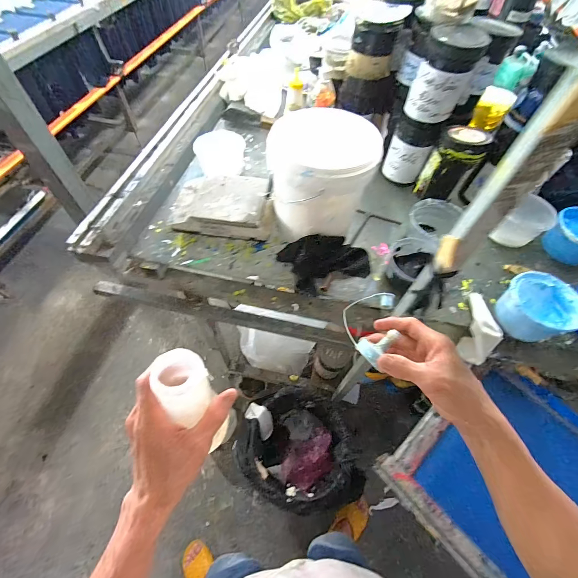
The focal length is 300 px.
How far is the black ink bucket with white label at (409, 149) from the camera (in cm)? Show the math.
Endpoints: (422, 122), (395, 184)
True span ≈ 18.3 cm
Apparent span = sqrt((422 - 395)^2 + (184 - 122)^2) = 68 px
Depth = focal length * true span / apparent span = 300 * 18.3 / 68 = 80.7 cm
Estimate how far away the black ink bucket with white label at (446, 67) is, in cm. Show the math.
Endpoints: (466, 23), (417, 121)
True span ≈ 24.2 cm
Apparent span = sqrt((466 - 417)^2 + (121 - 23)^2) = 110 px
Depth = focal length * true span / apparent span = 300 * 24.2 / 110 = 66.0 cm
